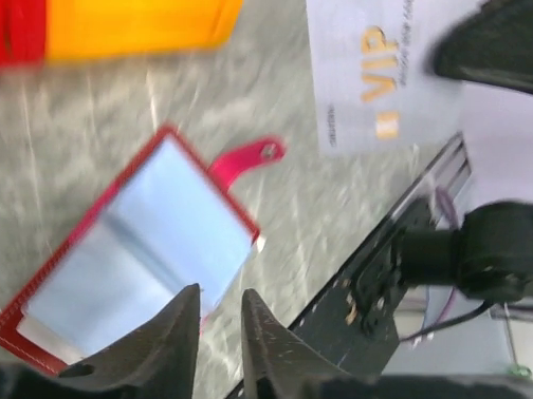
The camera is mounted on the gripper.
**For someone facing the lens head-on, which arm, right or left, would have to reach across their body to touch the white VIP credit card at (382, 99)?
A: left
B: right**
B

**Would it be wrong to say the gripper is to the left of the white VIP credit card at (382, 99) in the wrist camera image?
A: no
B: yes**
A

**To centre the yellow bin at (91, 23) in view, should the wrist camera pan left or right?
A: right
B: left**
B

